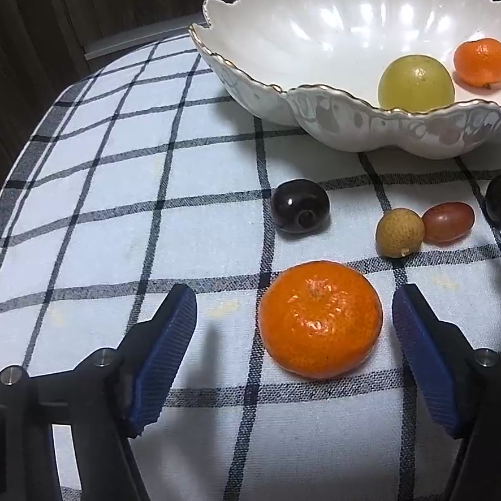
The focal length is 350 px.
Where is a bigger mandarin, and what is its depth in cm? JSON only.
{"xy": [321, 313], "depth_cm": 10.9}
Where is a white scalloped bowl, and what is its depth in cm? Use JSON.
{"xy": [302, 50], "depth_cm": 29.3}
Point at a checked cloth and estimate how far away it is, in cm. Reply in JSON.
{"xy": [139, 185], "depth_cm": 20.1}
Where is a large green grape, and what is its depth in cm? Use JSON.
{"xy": [415, 83], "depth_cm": 18.0}
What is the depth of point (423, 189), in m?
0.183
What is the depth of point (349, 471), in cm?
9.5
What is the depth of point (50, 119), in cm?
26.5
